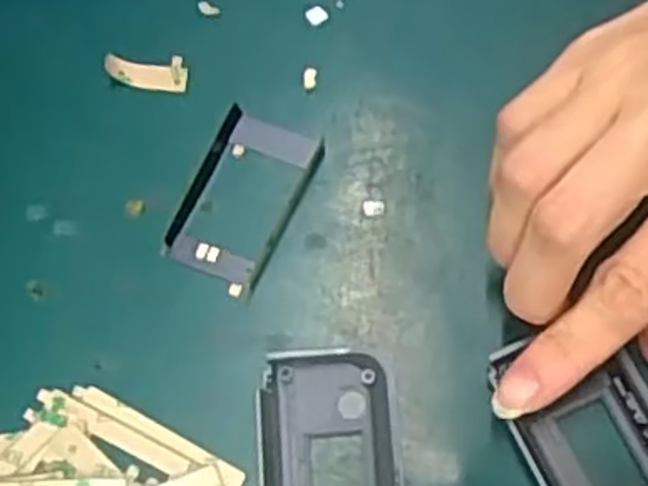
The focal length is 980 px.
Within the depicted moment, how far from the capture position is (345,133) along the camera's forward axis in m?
0.309

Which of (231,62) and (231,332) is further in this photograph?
(231,62)

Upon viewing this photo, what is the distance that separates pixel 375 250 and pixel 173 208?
6.3 cm

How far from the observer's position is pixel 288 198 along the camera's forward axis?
30.1 cm

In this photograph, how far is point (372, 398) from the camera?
271 mm

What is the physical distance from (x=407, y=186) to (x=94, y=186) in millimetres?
96

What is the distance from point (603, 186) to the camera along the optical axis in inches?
9.34

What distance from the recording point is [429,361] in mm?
281

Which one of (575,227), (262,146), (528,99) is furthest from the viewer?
(262,146)

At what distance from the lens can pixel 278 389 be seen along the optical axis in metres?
0.274

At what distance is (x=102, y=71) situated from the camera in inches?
12.61

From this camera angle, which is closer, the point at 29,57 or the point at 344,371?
the point at 344,371

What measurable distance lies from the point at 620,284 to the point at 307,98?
0.119m

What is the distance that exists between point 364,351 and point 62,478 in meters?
0.090

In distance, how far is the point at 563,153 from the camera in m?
0.248

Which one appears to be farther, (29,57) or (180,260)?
(29,57)

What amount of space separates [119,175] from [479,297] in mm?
116

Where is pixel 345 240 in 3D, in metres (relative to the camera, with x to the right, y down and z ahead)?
(0.007, -0.001, 0.294)

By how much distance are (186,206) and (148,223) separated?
13 millimetres

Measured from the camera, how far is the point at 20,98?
322mm

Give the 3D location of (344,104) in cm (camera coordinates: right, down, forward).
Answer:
(0.7, -4.3, 31.2)

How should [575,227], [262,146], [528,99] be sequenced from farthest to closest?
[262,146]
[528,99]
[575,227]

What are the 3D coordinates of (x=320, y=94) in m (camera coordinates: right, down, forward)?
(-0.001, -0.046, 0.314)
